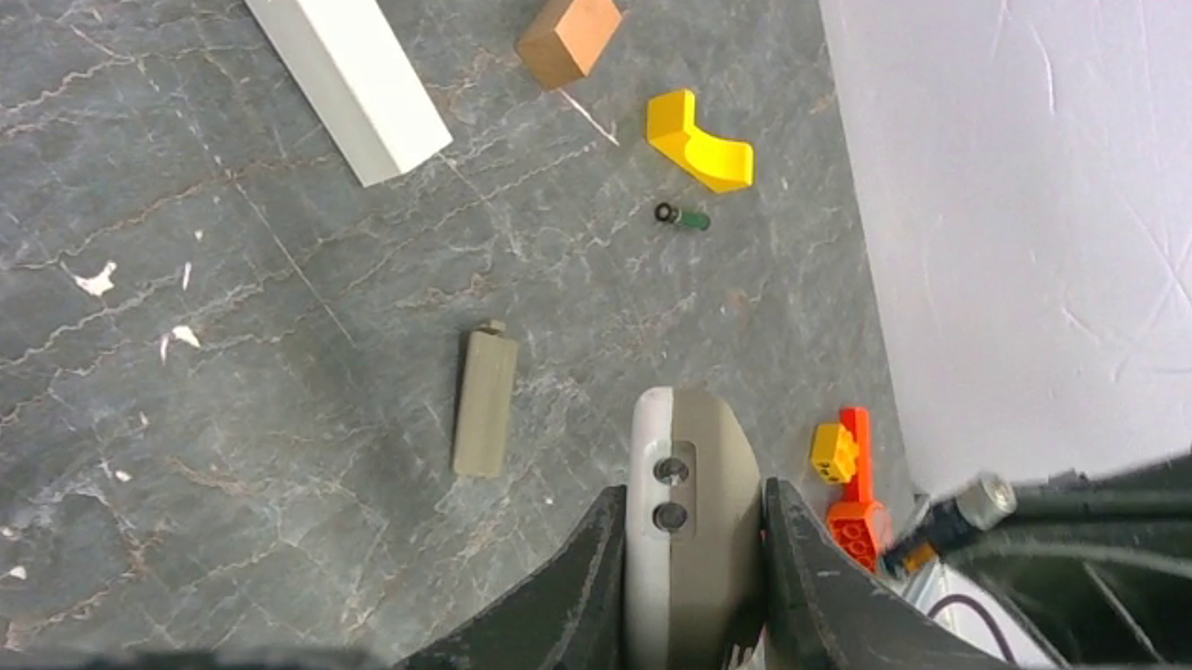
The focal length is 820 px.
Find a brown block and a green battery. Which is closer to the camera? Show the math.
Brown block: pixel (564, 36), depth ≈ 35.0 cm
Green battery: pixel (682, 216), depth ≈ 45.3 cm
Compare the depths: 35.0 < 45.3
Answer: brown block
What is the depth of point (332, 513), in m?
0.27
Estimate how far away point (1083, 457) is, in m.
0.74
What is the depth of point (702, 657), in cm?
11.4
